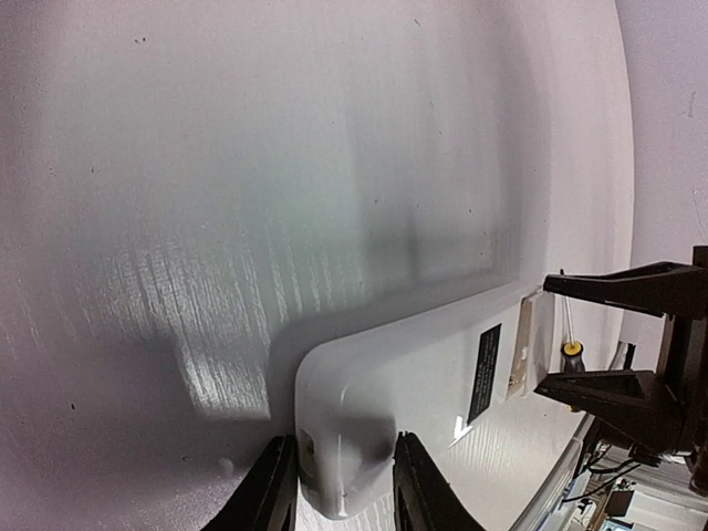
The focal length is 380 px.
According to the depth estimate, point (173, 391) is 0.074 m from the camera.
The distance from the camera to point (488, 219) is 0.150 m.
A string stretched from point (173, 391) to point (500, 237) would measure 0.142 m.
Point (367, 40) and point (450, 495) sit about 0.116 m from each other.
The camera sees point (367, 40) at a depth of 0.096 m.
